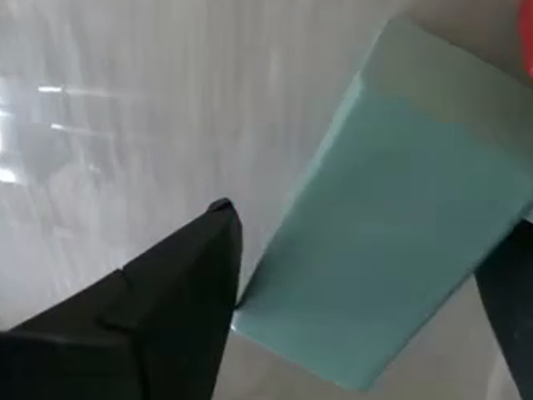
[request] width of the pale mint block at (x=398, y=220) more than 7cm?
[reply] nope
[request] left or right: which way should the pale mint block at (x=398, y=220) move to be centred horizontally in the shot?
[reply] left
